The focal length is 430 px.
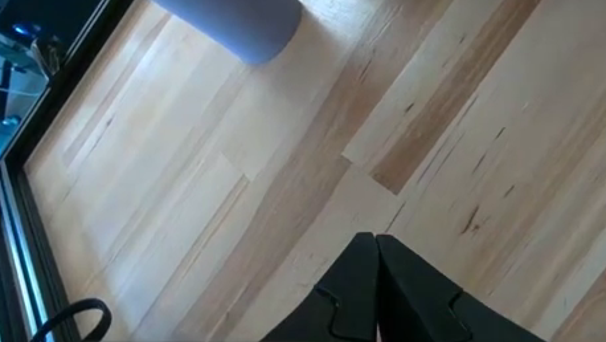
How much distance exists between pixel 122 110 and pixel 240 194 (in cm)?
19.5

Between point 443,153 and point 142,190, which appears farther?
point 142,190

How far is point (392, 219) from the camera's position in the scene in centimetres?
20.3

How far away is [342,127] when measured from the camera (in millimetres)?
242

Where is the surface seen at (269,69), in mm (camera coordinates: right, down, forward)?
(-23, -69, 298)

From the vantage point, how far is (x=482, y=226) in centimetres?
17.7

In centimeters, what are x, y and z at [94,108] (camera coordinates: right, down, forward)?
(-20.6, -6.2, 44.0)

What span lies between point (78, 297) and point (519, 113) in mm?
333

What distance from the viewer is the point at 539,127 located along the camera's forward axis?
17.7 cm

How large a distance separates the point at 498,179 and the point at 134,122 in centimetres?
31.0

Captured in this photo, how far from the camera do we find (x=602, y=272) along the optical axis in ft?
0.479

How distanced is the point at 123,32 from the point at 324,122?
1.027 ft

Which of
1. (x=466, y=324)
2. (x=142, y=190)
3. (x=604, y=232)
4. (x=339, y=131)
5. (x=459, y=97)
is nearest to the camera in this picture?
(x=466, y=324)

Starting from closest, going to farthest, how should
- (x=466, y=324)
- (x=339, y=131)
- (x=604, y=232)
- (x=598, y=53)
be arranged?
1. (x=466, y=324)
2. (x=604, y=232)
3. (x=598, y=53)
4. (x=339, y=131)

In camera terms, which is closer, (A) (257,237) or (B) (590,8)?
(B) (590,8)

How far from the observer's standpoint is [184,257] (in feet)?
0.925

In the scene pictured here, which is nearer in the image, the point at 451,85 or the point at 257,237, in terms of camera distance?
the point at 451,85

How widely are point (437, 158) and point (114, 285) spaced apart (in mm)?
247

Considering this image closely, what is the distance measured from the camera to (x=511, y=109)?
0.187 m

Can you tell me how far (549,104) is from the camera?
178 mm

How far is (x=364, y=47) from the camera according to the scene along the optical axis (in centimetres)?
25.3

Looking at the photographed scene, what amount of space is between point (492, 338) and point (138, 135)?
35.9 cm

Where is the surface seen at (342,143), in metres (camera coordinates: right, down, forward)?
(0.022, -0.015, 0.238)
